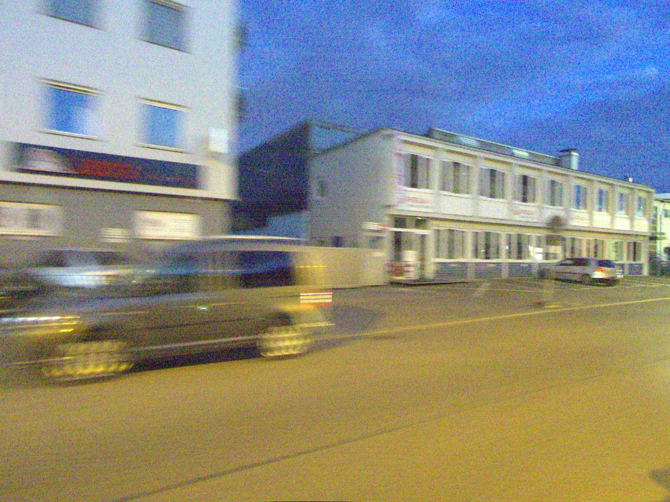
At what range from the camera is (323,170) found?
77.0 feet

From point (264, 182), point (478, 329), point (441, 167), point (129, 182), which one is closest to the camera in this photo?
point (478, 329)

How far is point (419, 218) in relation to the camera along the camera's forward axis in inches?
858

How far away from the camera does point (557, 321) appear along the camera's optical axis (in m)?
10.8

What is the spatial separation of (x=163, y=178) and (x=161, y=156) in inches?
27.2

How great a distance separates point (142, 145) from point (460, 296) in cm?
1176

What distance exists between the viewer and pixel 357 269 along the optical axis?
18.2 meters

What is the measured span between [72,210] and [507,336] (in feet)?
40.7

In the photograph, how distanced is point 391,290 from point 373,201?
490 cm

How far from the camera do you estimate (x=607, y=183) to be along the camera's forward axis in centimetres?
3054

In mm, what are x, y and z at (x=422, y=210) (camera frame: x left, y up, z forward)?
(-4192, 1888, 20194)

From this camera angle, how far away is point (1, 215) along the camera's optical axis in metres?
11.3

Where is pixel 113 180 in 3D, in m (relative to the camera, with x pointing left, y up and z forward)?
(6.98, 2.14, 12.61)

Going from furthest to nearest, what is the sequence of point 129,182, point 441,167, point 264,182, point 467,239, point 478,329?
point 264,182, point 467,239, point 441,167, point 129,182, point 478,329

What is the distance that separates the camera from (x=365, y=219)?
20341mm

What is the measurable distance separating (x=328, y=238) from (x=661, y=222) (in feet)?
166

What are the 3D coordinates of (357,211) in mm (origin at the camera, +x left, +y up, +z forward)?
(-1093, 1891, 20876)

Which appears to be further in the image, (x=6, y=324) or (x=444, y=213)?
(x=444, y=213)

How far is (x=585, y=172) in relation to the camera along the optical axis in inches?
1155

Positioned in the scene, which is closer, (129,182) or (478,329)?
(478,329)

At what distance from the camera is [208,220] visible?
14.6 metres

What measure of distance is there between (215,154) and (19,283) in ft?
25.1

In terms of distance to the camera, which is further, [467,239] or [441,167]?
[467,239]
